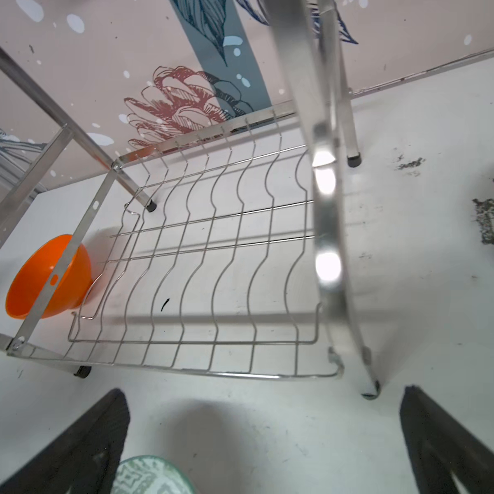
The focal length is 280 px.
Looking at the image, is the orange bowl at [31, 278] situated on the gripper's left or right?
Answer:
Left, no doubt.
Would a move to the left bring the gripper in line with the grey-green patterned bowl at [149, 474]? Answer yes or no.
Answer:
Yes.
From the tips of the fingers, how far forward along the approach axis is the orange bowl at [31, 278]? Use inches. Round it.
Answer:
Looks like 10 inches.
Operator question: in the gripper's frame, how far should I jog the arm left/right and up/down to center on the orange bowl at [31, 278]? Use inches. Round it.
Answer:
The in-plane displacement from the gripper axis to the orange bowl at [31, 278] amounts to 13 inches left and 5 inches down.
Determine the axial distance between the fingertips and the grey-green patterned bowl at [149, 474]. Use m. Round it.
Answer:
The grey-green patterned bowl at [149, 474] is 0.04 metres ahead.
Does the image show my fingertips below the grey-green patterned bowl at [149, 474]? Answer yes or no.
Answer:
No.
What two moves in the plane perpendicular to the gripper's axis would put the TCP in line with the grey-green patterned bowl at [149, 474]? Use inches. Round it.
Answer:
Aligning the claw with the grey-green patterned bowl at [149, 474] in the tool frame takes 3 inches left and 5 inches down.
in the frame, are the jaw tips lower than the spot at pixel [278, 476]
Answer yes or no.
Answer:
No.
